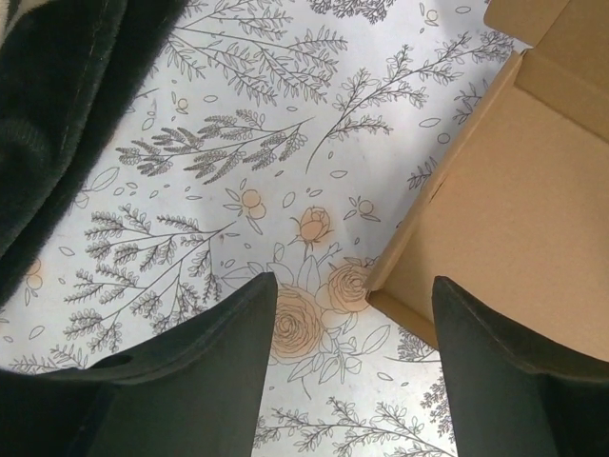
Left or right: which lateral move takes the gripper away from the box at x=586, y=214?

left

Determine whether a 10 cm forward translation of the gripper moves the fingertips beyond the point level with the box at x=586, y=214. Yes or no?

yes

